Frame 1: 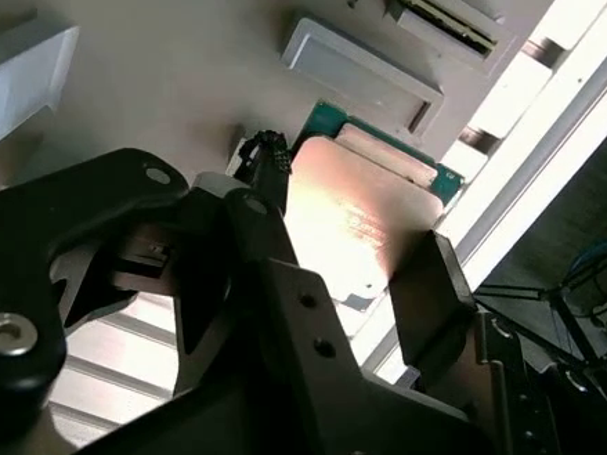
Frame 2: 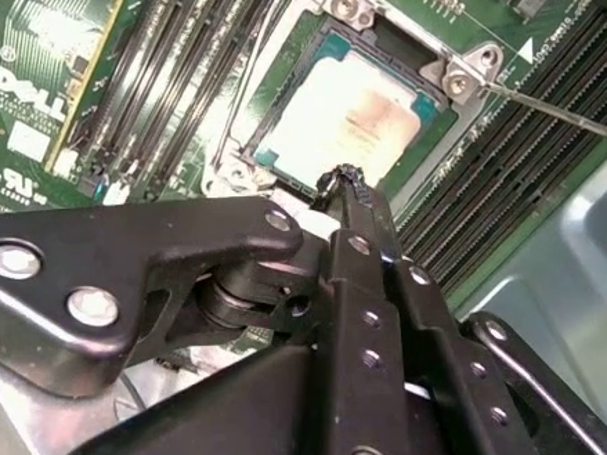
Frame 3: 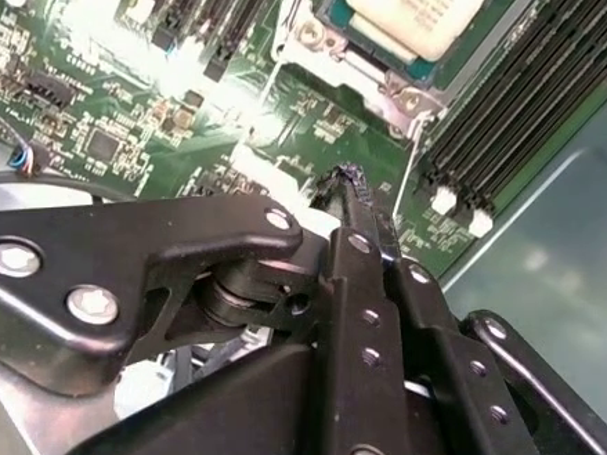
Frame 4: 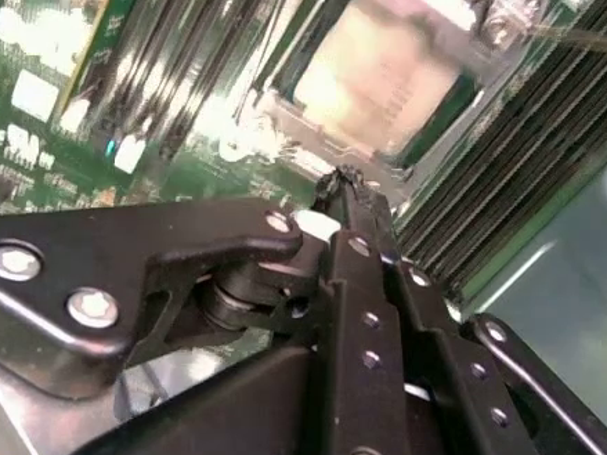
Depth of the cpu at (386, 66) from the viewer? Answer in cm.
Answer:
Approximately 17.8 cm.
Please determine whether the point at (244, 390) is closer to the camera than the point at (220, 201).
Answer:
yes
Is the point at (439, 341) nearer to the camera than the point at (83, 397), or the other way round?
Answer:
The point at (83, 397) is the nearer one.
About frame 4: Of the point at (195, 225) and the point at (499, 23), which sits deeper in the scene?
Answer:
That's the point at (499, 23).
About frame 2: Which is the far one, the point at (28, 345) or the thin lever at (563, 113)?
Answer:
The thin lever at (563, 113) is the more distant one.
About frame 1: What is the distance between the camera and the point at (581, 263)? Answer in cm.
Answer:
Maybe 120.8 cm.
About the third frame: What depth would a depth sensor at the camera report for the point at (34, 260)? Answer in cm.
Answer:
7.4 cm.
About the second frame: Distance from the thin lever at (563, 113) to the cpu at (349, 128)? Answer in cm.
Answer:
I get 7.5 cm.
